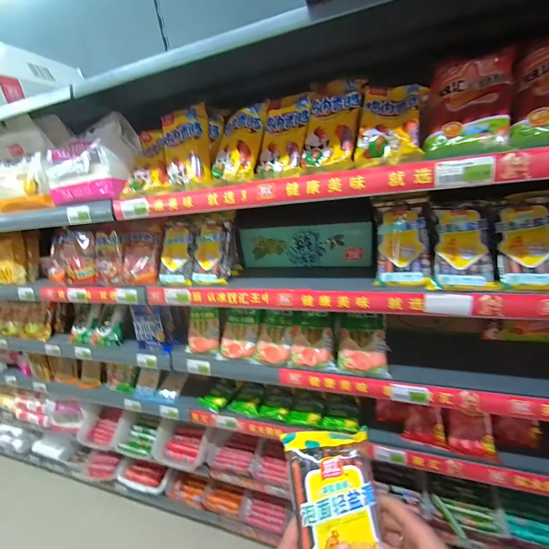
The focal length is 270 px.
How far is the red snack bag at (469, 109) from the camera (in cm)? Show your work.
Opposite edges: (515, 46), (426, 157)
Physical size ≈ 25.7 cm
Size in pixels = √((515 - 426)² + (157 - 46)²) = 142 px
Depth = focal length × physical size / size in pixels = 270 × 25.7 / 142 = 48.9 cm
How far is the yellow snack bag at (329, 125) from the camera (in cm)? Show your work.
Opposite edges: (338, 79), (326, 171)
Physical size ≈ 19.4 cm
Size in pixels = √((338 - 326)² + (171 - 79)²) = 93 px
Depth = focal length × physical size / size in pixels = 270 × 19.4 / 93 = 56.3 cm
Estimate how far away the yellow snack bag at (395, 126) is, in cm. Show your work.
Opposite edges: (390, 87), (390, 164)
Physical size ≈ 14.9 cm
Size in pixels = 164 - 87 = 77 px
Depth = focal length × physical size / size in pixels = 270 × 14.9 / 77 = 52.2 cm
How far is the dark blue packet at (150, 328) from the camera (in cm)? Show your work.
Opposite edges: (145, 305), (154, 349)
Physical size ≈ 14.3 cm
Size in pixels = √((154 - 145)² + (349 - 305)²) = 45 px
Depth = focal length × physical size / size in pixels = 270 × 14.3 / 45 = 85.8 cm
